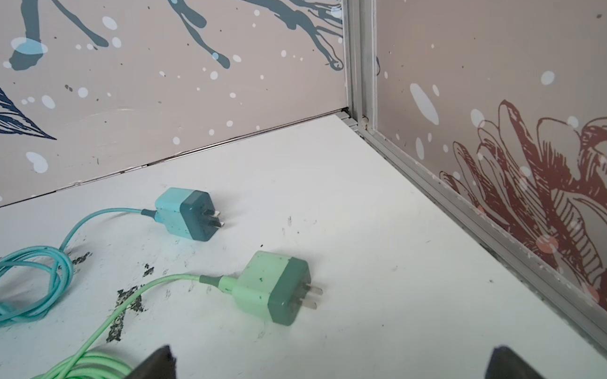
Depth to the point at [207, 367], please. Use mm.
It's 219 mm away.
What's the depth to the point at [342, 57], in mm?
That's 502 mm.
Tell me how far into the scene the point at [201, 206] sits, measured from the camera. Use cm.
Roughly 29.8 cm.
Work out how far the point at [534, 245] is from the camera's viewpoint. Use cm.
About 29.5 cm from the camera.
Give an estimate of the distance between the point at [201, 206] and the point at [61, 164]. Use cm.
It's about 27.8 cm.
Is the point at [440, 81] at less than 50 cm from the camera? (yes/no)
Yes.
